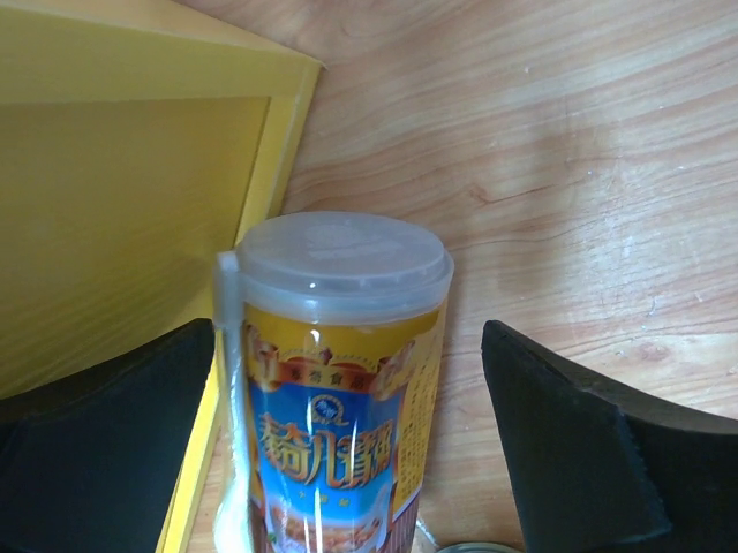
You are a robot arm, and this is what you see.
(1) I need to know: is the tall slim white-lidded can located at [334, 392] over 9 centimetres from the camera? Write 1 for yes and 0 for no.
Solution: 1
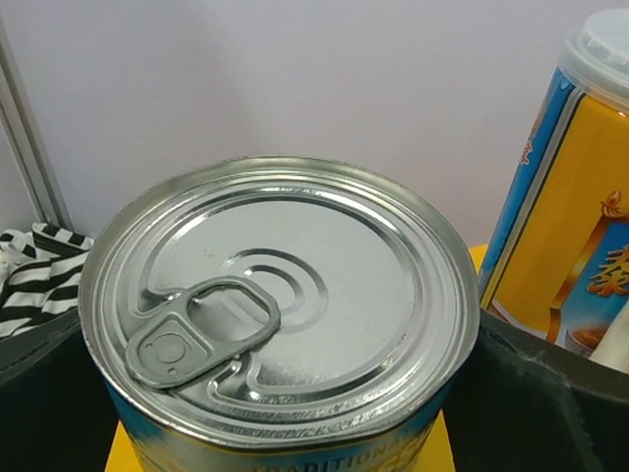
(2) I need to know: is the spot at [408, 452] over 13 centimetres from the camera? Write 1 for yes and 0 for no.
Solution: 0
